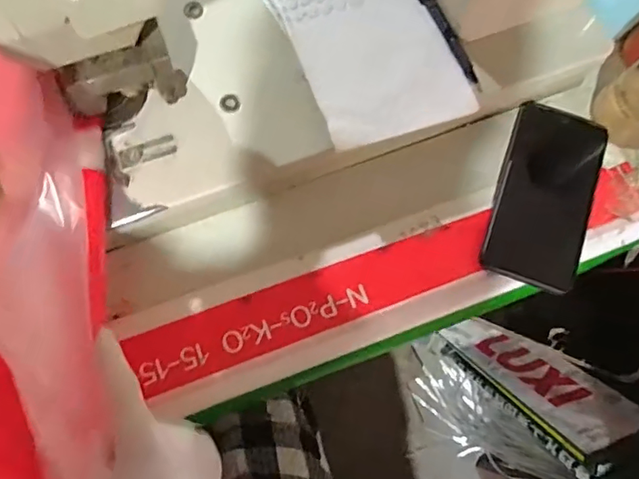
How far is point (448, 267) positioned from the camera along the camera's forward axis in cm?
45.6

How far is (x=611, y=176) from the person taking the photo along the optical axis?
491 mm

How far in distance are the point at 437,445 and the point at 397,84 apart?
862 mm

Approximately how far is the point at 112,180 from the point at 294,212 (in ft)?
0.505

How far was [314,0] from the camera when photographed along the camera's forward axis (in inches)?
17.60

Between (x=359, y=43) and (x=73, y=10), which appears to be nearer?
(x=73, y=10)

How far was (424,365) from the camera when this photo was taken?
1.137 m

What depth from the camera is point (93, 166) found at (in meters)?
0.378

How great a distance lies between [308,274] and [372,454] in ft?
2.336

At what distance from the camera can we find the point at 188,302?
0.431 m

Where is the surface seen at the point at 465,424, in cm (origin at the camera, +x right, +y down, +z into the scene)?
(29.3, 37.7, 109.6)

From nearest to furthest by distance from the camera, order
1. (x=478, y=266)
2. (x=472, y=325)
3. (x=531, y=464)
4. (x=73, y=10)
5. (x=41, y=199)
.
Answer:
1. (x=73, y=10)
2. (x=41, y=199)
3. (x=478, y=266)
4. (x=531, y=464)
5. (x=472, y=325)

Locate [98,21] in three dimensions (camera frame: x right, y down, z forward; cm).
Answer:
(-11.9, -11.7, 26.4)

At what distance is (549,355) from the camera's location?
98.4 centimetres

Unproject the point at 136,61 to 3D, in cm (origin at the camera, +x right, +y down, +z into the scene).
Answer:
(-12.8, -12.4, 34.4)

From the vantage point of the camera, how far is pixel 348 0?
17.81 inches

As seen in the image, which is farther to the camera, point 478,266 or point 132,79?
point 478,266

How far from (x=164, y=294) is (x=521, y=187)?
17.53 inches

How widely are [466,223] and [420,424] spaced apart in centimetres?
74.4

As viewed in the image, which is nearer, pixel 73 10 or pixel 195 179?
pixel 73 10

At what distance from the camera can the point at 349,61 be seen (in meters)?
0.438

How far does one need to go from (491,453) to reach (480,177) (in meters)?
0.727

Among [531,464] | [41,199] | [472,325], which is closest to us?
[41,199]
